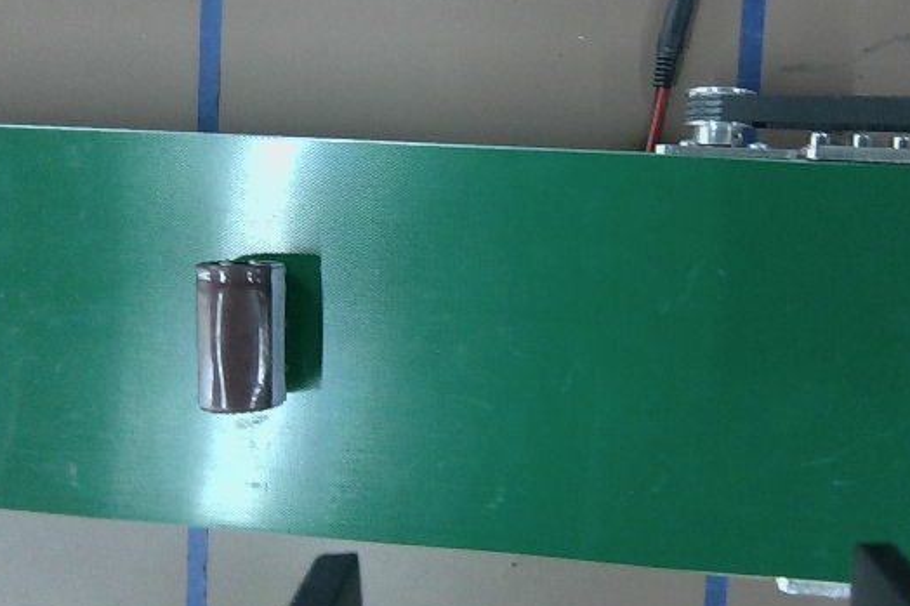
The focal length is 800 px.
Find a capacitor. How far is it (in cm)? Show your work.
Location: (242, 294)
Edge pixels: (239, 261), (241, 412)
Span in pixels = sqrt((241 - 239)^2 + (412 - 261)^2) = 151 px
Actual span: about 5.4 cm
Depth = focal length * actual span / span in pixels = 800 * 5.4 / 151 = 28.6 cm
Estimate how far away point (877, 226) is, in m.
0.28
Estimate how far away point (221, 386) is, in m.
0.28
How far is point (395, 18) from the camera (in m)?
0.35
